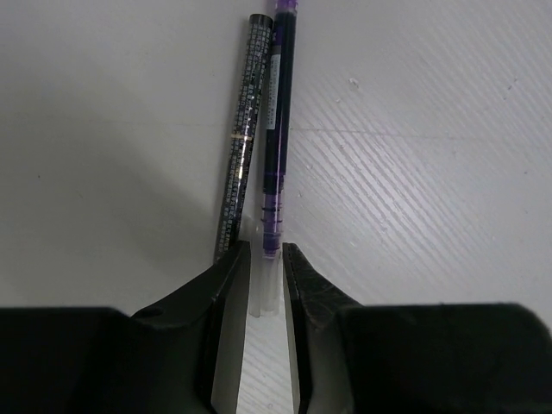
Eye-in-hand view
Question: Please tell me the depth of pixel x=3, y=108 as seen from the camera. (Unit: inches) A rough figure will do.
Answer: 5 inches

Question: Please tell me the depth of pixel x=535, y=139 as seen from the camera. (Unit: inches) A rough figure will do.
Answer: 7 inches

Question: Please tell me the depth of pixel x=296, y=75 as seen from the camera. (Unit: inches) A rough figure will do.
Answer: 6 inches

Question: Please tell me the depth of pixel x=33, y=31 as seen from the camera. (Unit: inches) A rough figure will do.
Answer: 5 inches

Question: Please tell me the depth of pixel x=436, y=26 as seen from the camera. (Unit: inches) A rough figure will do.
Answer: 6 inches

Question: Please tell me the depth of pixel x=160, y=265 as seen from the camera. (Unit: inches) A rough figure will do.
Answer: 6 inches

